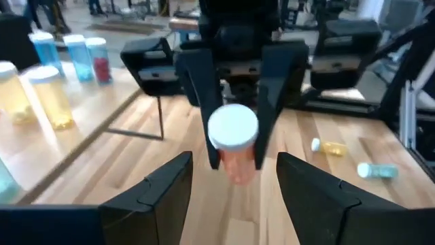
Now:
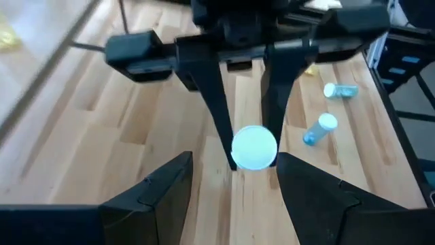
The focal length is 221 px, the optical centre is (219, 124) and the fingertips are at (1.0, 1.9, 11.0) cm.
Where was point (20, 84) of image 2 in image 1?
[63, 154]
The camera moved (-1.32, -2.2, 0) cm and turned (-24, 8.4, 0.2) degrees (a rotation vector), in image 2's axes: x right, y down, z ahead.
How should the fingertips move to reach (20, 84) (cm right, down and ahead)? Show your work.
Match in image 1: (63, 154)
Lens distortion: small
Without the rotation = (63, 154) rotated by (24, -8.4, -0.2) degrees = (2, 58)
Parallax in y = 58 - 84 = -26 px
Pixels from centre = 58 - 124 = -66 px
Depth = (focal length × move down - pixels from centre × move ahead) / parallax = (221 × (-2.2) - (-66) × 0) / (-26) = (-486.2 - 0) / (-26) = -486.2 / (-26) = 18.7 cm
Right of the camera ≈ -17.0 cm
Down from the camera ≈ -3.4 cm
Offset = (right, down, depth) - fingertips = (-17.0, -3.4, 18.7) - (1.0, 1.9, 11.0) = (-18.0, -5.3, 7.7) cm
Would closing now pinch that exact spot? no
